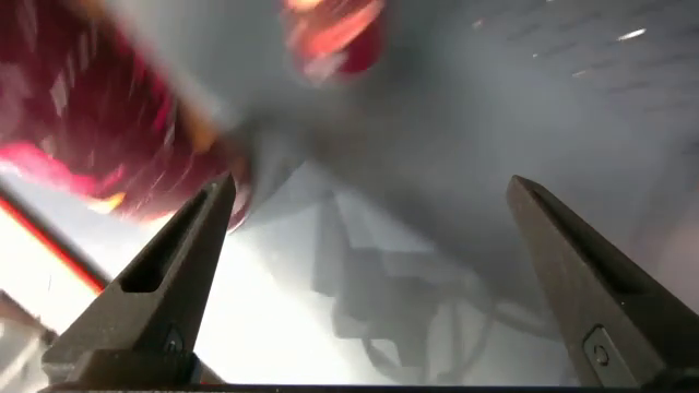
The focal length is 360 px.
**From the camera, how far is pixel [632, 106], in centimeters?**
Close to 25.6 centimeters.

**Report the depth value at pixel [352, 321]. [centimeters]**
It's roughly 21.9 centimeters from the lens.

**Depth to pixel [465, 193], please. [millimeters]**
I'd say 245 millimeters.

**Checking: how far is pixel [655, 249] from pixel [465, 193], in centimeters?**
Estimated: 12.9 centimeters.

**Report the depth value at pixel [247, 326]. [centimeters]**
Roughly 21.9 centimeters from the viewpoint.

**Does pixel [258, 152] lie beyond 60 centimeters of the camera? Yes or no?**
No.

